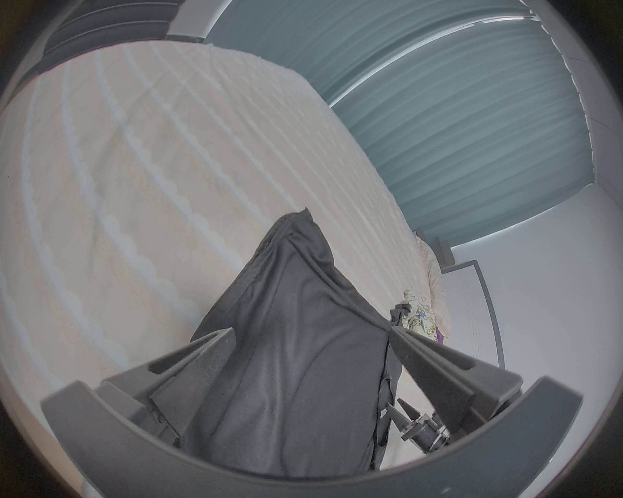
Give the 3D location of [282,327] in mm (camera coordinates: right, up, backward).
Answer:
(-35, -98, -198)

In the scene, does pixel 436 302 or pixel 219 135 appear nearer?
pixel 219 135

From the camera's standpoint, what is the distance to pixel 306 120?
1.636ft

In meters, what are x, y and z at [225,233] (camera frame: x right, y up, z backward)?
(-0.104, 0.018, -0.192)

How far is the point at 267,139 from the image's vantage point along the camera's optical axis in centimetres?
30.9

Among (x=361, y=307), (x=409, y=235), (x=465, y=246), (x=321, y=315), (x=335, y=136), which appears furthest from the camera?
(x=465, y=246)

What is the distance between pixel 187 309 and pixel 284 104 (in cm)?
60.2

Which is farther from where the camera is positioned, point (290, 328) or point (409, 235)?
point (409, 235)

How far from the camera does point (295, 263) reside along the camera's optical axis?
0.246 meters

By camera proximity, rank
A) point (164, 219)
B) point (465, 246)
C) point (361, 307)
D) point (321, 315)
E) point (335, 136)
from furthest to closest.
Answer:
point (465, 246), point (335, 136), point (361, 307), point (321, 315), point (164, 219)

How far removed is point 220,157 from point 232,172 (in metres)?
0.033

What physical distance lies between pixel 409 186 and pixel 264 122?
1406 mm

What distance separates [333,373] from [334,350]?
39 mm

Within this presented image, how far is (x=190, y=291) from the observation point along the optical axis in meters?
0.145

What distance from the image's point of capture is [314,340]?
0.744ft

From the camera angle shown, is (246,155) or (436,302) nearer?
(246,155)

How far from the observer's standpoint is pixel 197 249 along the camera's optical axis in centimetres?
16.3

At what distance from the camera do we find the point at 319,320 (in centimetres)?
24.6

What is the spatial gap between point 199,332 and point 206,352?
9.9cm

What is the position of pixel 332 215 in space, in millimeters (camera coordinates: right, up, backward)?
(51, 78, -387)

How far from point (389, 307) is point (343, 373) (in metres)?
0.282

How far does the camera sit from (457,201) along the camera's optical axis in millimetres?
1203

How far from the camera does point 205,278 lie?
16.0cm
